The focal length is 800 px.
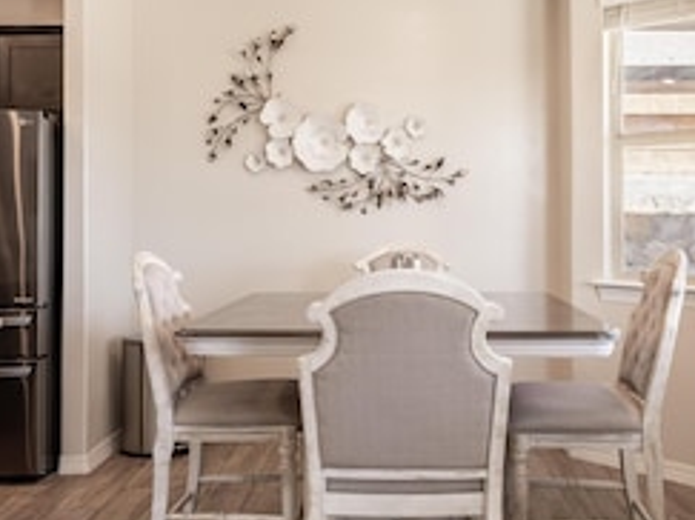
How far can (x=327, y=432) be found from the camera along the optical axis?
194 centimetres

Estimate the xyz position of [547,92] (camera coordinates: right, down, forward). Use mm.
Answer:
(1095, -919, 4274)

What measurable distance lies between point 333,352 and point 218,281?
8.70 feet

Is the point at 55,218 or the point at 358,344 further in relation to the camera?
the point at 55,218

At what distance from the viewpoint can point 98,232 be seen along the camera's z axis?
13.1 ft

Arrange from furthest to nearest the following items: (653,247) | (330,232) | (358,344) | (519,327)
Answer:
(330,232)
(653,247)
(519,327)
(358,344)

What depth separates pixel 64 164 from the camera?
384 cm

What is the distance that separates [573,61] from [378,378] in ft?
8.28

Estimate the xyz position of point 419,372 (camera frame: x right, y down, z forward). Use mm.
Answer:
(170, 258, 1885)

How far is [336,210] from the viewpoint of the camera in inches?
172

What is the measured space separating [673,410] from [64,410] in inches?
110

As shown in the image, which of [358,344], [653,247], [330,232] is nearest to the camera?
[358,344]

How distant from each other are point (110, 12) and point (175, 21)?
1.38 feet

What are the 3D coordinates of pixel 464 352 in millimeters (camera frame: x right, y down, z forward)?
(277, 211, 1878)

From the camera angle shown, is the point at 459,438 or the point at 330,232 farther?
the point at 330,232

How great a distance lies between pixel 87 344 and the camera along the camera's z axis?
3858 mm

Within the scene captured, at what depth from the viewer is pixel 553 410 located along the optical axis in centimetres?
256

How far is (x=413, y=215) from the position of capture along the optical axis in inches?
171

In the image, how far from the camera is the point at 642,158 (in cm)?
371

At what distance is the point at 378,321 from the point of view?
186 cm

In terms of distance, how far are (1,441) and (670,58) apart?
11.5 ft

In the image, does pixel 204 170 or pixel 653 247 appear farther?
pixel 204 170

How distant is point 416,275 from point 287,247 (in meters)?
2.62
